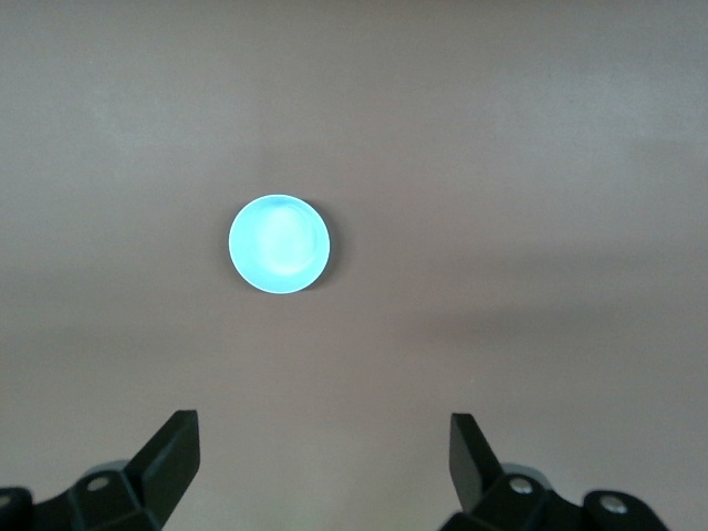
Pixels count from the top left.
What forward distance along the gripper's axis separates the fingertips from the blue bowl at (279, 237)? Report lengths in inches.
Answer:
15.7 in
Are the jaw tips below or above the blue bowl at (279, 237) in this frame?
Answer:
below
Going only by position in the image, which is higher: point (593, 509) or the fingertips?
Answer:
the fingertips
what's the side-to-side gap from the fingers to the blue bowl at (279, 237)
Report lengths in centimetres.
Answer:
left 8.5 cm
